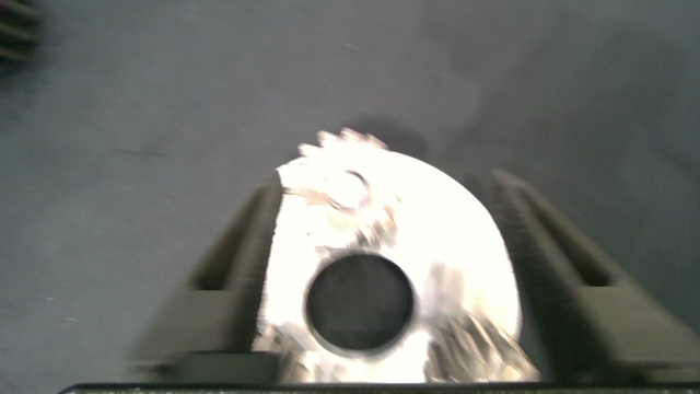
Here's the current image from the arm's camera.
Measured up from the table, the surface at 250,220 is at 0.06 m.
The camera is 0.16 m above the table.
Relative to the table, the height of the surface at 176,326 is 0.10 m.
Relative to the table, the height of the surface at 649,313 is 0.09 m.
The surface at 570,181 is 0.00 m above the table.
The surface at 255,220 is 0.06 m above the table.
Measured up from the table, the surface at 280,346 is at 0.02 m.
